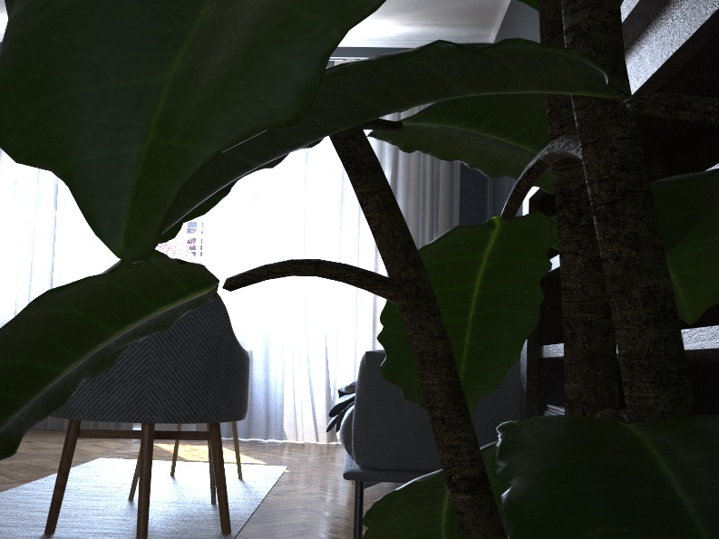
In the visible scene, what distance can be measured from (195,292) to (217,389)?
2.12 m

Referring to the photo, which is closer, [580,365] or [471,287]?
[580,365]

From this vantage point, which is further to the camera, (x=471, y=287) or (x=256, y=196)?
(x=256, y=196)

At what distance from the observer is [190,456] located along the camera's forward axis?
447cm

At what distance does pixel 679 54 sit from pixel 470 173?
476cm

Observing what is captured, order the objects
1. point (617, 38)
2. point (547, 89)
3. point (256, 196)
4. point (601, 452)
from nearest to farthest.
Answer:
point (601, 452) < point (547, 89) < point (617, 38) < point (256, 196)

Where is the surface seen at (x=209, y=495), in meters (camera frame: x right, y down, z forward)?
(-0.59, 0.90, 3.14)

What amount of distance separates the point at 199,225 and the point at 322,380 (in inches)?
63.3

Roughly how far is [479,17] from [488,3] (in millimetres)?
227

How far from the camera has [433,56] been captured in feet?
0.69

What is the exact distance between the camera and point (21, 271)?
5762mm

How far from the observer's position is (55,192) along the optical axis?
19.1 ft

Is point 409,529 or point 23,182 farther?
point 23,182

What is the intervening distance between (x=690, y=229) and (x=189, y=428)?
570 centimetres

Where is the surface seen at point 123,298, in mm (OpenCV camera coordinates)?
(-85, 10, 287)

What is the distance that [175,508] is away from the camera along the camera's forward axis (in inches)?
112

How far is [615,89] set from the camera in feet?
0.71

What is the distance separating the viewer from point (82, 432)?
241 cm

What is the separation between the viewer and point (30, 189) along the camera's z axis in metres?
5.85

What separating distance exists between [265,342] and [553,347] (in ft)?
12.2

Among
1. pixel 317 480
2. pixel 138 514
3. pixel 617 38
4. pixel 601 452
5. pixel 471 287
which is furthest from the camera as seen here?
pixel 317 480

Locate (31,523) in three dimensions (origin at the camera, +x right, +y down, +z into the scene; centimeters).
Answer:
(-104, 81, 248)

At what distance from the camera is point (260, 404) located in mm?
5577
